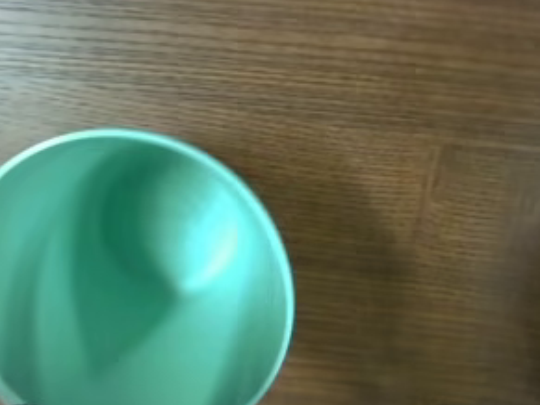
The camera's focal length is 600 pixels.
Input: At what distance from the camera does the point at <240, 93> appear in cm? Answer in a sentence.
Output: The image puts the point at <240, 93> at a depth of 21 cm.
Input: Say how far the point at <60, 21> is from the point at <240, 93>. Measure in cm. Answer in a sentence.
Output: Going straight from the point at <60, 21> to the point at <240, 93> covers 7 cm.
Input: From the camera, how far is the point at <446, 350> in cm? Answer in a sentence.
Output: From the look of it, the point at <446, 350> is 23 cm from the camera.
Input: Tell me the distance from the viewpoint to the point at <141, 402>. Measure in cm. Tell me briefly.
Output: The point at <141, 402> is at a depth of 16 cm.
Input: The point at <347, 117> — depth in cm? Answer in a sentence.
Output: Looking through the camera, the point at <347, 117> is about 22 cm away.
